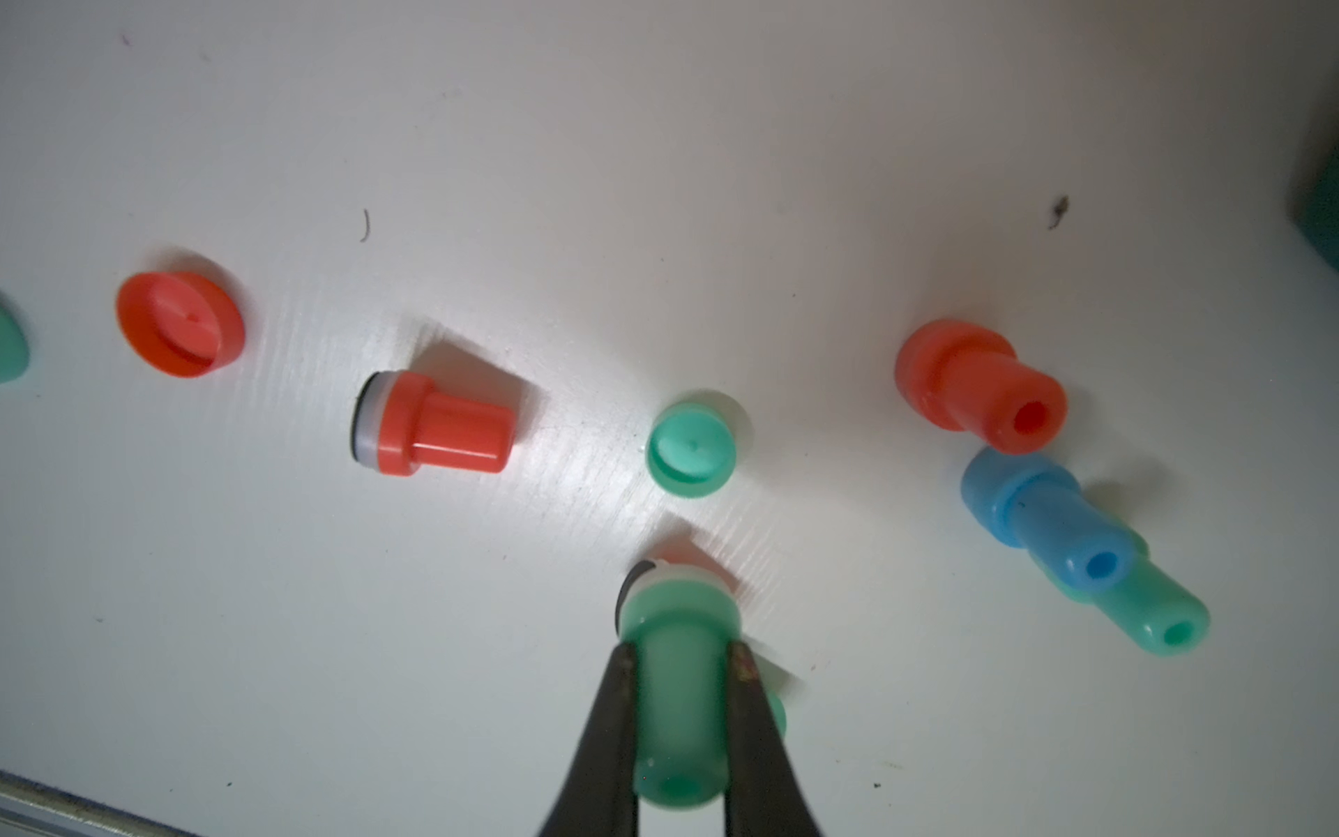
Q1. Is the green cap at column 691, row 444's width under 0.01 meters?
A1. Nope

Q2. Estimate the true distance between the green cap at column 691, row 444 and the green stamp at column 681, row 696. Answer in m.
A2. 0.072 meters

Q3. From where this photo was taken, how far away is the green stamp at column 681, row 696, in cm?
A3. 7.6 centimeters

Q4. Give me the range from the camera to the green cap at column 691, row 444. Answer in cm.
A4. 14.0 centimeters

